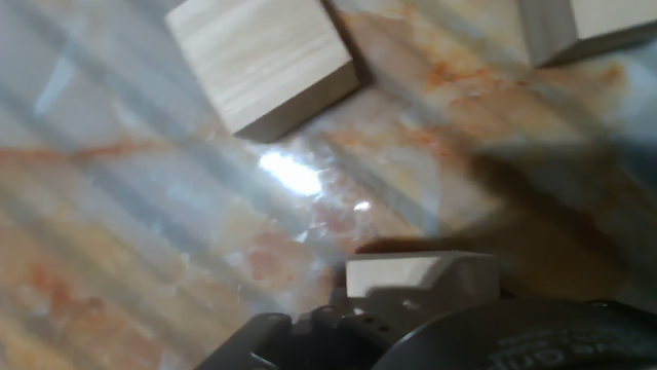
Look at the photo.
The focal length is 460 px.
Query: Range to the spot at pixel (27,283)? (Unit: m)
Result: Depth: 0.27 m.
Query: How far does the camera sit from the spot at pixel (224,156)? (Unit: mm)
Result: I'd say 258 mm.
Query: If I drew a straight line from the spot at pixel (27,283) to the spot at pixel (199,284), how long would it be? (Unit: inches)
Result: Best guess: 4 in.
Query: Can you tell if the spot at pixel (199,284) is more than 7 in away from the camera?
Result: Yes
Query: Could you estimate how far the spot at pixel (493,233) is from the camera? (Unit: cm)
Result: That's 25 cm.
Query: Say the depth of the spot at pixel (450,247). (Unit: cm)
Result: About 25 cm from the camera.
